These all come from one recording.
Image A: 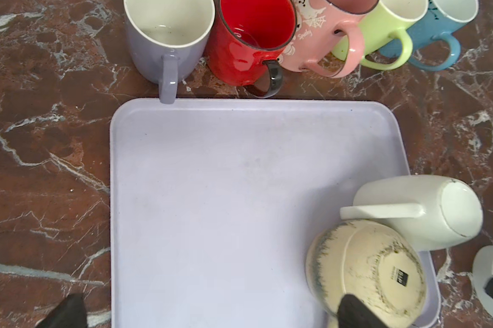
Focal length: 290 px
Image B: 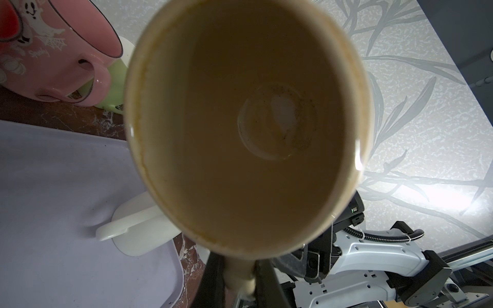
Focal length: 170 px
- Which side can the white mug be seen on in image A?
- right
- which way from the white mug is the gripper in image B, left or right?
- right
